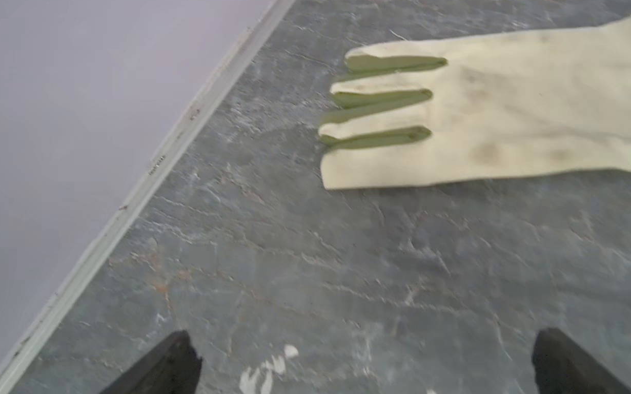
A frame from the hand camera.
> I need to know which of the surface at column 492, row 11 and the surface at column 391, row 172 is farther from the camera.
the surface at column 492, row 11
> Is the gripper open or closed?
Open
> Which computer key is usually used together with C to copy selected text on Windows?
The Ctrl key
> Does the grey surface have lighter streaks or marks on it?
Yes, it does
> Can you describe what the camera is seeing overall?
A cream work glove with green strips between its fingers lies flat on a grey, marbled surface with pale streaks. A plain, light greyish-purple area with a pale border fills the upper left. Two dark, blurry gripper tips show at the bottom corners.
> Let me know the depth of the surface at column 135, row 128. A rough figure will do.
333 mm
